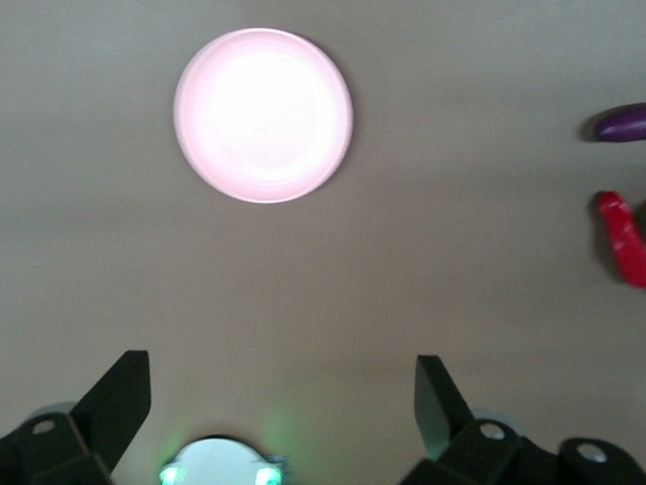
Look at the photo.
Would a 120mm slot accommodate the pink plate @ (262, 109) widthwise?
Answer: No.
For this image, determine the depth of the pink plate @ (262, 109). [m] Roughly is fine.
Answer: Approximately 0.53m.
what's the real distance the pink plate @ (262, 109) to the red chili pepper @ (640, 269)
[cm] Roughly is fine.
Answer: Approximately 49cm.
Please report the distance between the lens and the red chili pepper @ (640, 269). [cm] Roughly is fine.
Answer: Approximately 54cm.
